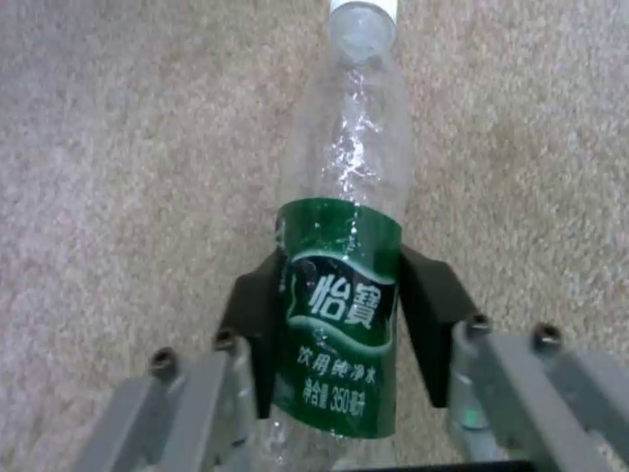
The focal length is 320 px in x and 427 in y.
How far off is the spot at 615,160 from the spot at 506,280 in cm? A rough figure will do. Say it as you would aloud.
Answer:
Eight centimetres.
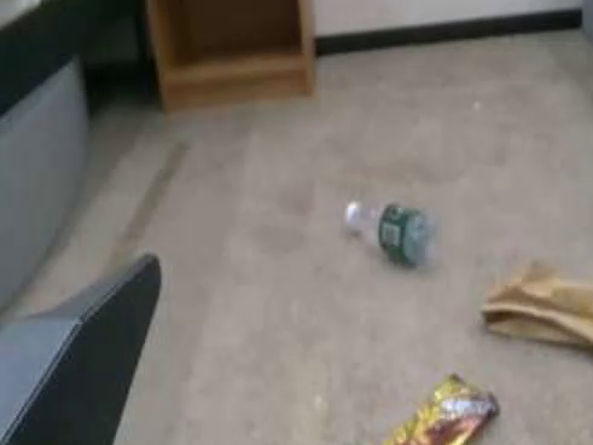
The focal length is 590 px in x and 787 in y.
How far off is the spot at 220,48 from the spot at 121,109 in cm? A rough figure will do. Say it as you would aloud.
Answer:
Thirty-two centimetres.
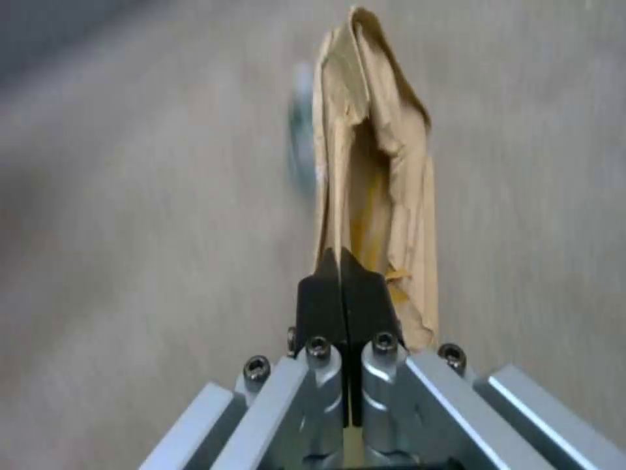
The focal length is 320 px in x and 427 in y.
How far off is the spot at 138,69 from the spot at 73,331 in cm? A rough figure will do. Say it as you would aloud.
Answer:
Forty-two centimetres.
